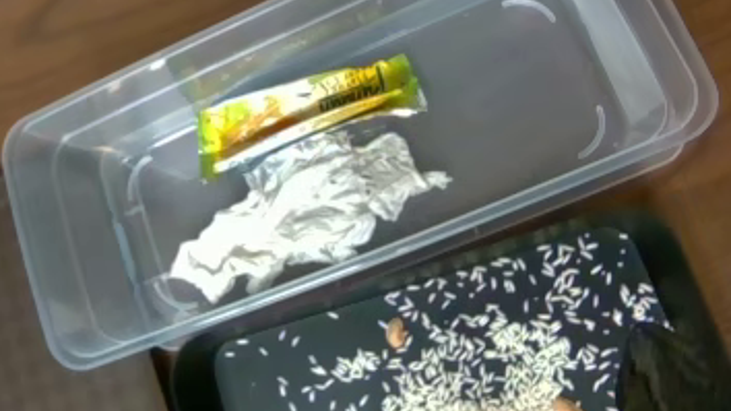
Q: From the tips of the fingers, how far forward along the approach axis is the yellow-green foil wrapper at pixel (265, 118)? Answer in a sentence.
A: The forward offset of the yellow-green foil wrapper at pixel (265, 118) from the gripper's fingertips along the gripper's pointing direction is 11.4 inches.
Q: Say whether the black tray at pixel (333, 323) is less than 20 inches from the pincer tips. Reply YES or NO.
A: YES.
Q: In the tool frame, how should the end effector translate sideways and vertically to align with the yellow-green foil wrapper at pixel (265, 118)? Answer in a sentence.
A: To line the gripper up with the yellow-green foil wrapper at pixel (265, 118) in its own frame, it should move 0.4 inches left and 3.3 inches down.
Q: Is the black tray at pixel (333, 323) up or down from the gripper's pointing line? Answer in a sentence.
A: In the gripper's frame, the vertical direction toward the black tray at pixel (333, 323) is down.
